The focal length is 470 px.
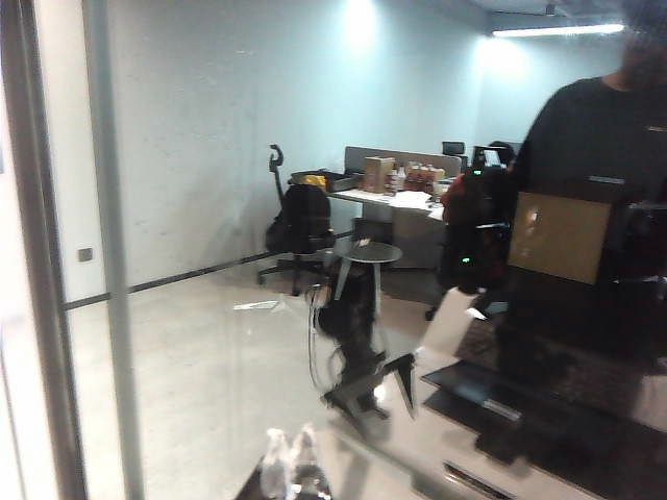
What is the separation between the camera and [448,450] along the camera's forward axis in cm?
100.6

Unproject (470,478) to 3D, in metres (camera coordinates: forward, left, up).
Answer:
(0.935, -0.257, -0.452)

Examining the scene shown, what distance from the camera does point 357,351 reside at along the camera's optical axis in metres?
1.092

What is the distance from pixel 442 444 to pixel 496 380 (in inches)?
10.02

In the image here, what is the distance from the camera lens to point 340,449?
1034 mm

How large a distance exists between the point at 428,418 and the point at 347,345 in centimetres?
25.4

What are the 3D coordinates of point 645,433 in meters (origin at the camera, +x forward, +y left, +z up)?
(1.075, -0.694, -0.420)

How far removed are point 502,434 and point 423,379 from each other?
9.15 inches

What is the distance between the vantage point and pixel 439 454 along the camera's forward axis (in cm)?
99.2

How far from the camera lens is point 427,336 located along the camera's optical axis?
55.60 inches

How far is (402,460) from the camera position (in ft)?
3.210

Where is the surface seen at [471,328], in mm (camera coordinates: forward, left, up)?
(1374, -382, -232)

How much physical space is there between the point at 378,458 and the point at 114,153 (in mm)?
784

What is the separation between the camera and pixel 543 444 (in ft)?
3.343

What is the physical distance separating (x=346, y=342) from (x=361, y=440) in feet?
0.706

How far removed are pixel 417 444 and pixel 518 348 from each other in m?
0.429

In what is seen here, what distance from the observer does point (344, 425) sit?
3.616 ft

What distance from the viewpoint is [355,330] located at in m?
1.094
